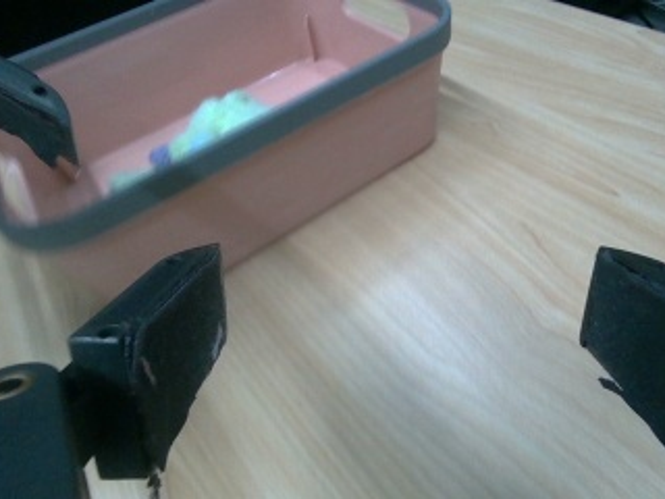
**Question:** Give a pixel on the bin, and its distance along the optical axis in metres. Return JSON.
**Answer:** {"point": [335, 115], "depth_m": 0.243}

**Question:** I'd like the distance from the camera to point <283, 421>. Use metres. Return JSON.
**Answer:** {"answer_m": 0.214}

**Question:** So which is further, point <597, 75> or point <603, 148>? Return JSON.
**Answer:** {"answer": "point <597, 75>"}

